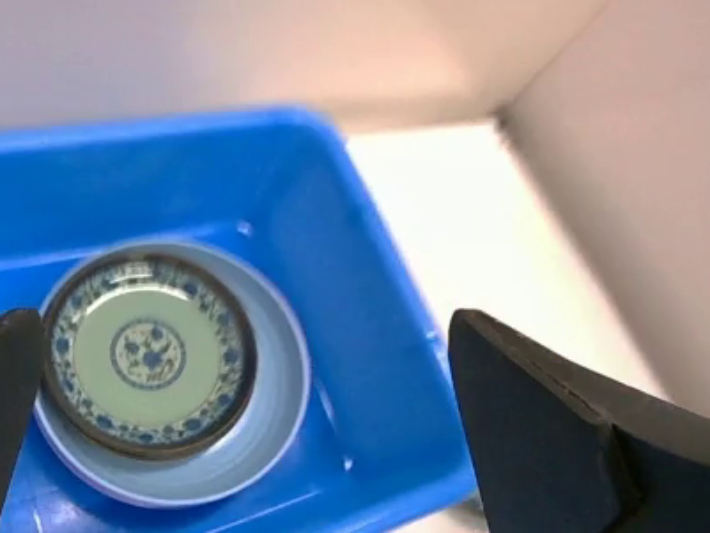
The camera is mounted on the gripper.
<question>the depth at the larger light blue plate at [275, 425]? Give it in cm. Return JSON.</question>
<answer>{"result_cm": 50.2}</answer>
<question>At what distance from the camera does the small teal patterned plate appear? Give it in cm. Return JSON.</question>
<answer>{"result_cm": 47.6}</answer>
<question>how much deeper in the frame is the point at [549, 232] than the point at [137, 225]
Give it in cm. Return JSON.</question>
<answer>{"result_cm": 26.1}</answer>
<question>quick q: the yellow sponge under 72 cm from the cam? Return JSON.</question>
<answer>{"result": null}</answer>
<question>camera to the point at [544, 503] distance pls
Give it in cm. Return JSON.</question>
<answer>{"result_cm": 10.4}</answer>
